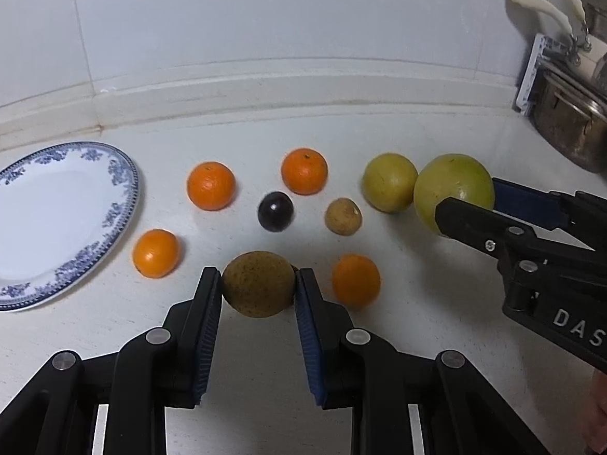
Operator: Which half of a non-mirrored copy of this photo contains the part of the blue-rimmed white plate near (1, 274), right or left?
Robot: left
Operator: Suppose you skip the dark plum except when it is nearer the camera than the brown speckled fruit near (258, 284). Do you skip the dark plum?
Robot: yes
